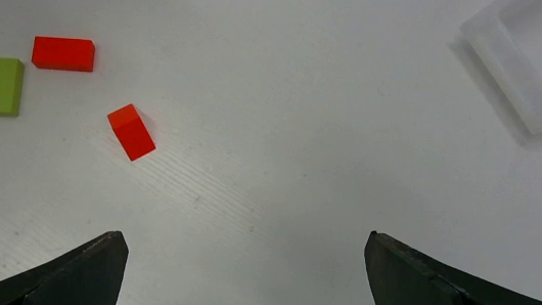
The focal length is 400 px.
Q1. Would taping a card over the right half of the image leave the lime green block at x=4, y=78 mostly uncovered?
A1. yes

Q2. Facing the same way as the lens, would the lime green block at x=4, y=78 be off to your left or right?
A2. left

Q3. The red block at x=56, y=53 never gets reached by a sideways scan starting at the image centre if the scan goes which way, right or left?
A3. right

